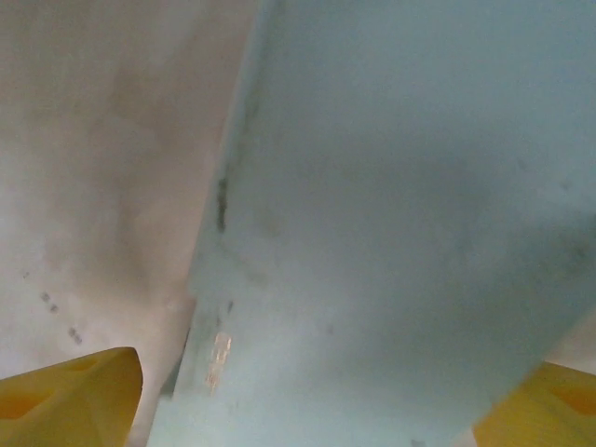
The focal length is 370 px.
Q: distance between the spot at (528, 169) and the flat pale green box at pixel (391, 186) (cm)? Answer: 2.6 cm
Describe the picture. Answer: A close, blurry view shows a pale grey-green flat panel with dark scuffs and a small brownish patch against a beige surface, with yellow gripper fingers at the lower corners.
Checking: how far is the spot at (331, 102) from my camera right now (cm)? Answer: 7.0 cm
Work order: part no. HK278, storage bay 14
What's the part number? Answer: The part number is HK278.
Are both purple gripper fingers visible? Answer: Both are visible, but they're yellow.
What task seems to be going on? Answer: Possibly reaching for a flat panel
